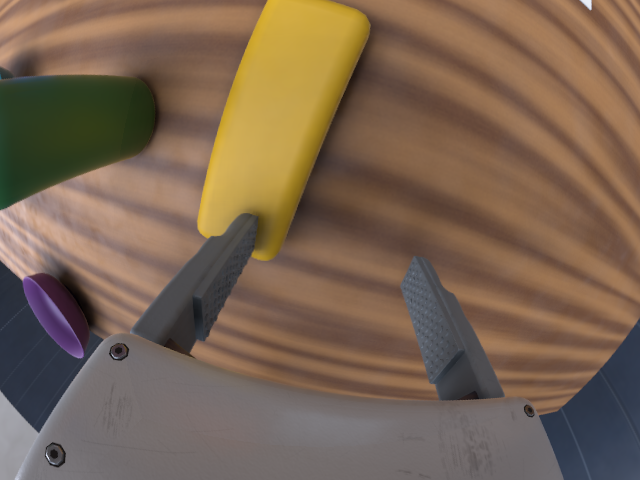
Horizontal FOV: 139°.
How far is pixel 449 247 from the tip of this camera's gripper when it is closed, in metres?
0.084

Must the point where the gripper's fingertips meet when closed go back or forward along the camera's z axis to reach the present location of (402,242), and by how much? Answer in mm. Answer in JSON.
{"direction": "forward", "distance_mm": 22}

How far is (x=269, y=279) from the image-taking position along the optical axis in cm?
19.0

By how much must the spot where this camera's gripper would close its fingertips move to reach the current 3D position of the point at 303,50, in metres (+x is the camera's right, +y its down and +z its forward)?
(-0.015, -0.092, -0.048)

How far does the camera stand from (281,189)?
0.423 feet

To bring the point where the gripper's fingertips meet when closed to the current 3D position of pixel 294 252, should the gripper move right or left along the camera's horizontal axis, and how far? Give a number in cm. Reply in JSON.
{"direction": "left", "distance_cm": 2.5}

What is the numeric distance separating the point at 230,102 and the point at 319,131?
0.154ft

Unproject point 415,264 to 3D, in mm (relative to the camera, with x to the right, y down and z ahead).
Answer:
(51, 13, 135)

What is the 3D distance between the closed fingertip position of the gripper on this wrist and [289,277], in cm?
5.5

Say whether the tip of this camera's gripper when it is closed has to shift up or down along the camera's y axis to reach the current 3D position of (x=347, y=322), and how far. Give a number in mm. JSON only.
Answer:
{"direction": "down", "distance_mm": 60}

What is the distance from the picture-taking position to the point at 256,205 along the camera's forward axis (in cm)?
13.4

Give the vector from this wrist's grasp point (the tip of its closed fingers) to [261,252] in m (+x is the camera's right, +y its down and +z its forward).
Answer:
(-0.041, 0.001, 0.000)

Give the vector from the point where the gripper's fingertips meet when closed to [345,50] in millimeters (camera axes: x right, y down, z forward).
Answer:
(4, -92, -48)

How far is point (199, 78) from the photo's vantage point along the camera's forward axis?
0.430ft

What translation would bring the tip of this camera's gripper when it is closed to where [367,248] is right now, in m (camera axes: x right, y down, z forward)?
(0.024, 0.000, 0.026)

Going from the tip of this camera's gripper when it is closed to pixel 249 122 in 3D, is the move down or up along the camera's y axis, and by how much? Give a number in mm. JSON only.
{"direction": "up", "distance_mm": 63}

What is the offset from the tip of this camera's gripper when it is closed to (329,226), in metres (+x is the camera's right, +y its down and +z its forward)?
(-0.002, -0.015, 0.022)

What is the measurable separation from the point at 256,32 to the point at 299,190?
85 millimetres

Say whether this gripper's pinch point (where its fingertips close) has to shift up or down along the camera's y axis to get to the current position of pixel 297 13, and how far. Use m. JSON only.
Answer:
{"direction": "up", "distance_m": 0.111}

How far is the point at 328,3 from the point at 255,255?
0.458 ft
